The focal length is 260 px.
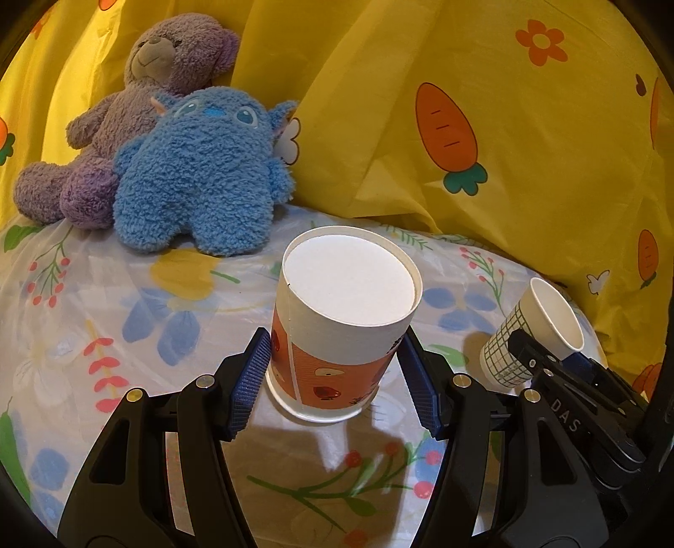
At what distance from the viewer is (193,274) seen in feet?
0.642

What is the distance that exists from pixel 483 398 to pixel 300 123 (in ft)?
0.891

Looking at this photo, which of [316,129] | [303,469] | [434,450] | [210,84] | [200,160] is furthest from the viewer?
[210,84]

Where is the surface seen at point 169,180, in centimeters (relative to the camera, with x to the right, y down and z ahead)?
(-14.4, -7.8, 18.2)

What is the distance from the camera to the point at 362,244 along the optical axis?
0.346 ft

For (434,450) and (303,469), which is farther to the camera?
(434,450)

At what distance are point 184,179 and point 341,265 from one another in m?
0.179

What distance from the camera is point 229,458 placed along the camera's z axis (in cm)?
10.4

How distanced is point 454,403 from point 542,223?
0.350 m

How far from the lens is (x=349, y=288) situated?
0.088 meters

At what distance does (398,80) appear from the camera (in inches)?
6.94

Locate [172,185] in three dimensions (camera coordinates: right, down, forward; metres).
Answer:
(-0.142, -0.073, 0.184)

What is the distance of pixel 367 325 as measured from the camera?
0.077m

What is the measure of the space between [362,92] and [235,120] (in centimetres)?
12.6

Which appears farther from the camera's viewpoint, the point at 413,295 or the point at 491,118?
the point at 491,118

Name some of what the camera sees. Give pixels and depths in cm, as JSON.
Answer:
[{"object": "orange cup", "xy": [343, 325], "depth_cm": 7.7}]

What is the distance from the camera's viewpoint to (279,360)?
10.6 centimetres

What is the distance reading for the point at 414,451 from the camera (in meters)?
0.130
